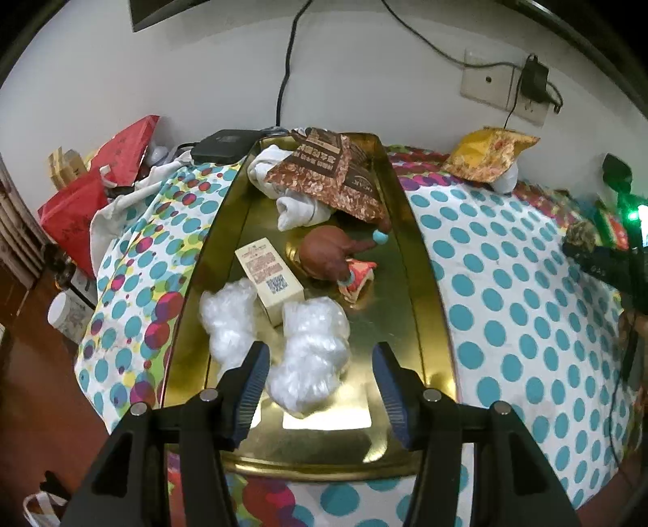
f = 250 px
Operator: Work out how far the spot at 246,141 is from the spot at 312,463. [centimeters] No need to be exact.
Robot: The straight-line distance between the spot at 246,141 and the spot at 312,463 is 44 cm.
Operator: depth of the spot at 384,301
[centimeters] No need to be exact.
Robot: The z-distance from the camera to the spot at 384,301 is 19 cm.
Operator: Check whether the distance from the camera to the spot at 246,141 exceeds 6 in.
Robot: yes
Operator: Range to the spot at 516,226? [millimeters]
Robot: Measured from the camera, the spot at 516,226 is 245 mm away.
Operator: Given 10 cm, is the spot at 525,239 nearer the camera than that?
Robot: no
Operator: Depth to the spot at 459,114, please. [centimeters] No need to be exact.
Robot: The spot at 459,114 sits 29 cm from the camera.
